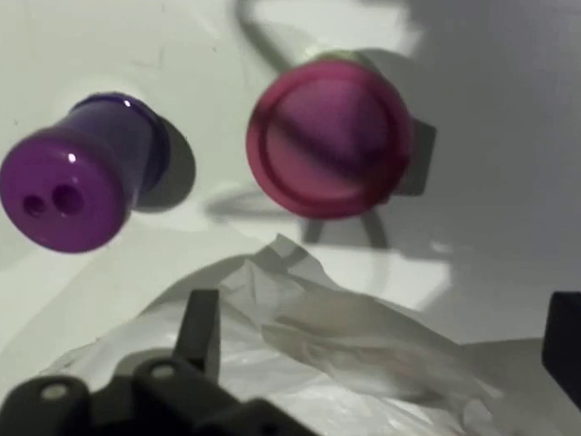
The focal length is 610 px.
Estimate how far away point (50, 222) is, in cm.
21.0
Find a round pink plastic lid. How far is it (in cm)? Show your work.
Position in the image: (331, 138)
Edges: (253, 176), (405, 104)
Size in the image = sqrt((405 - 253)**2 + (176 - 104)**2) = 168 px
Actual size ~ 5.1 cm
Distance from the camera = focal length * actual size / size in the image = 610 * 5.1 / 168 = 18.5 cm
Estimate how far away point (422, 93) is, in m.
0.228
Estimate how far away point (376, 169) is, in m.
0.189
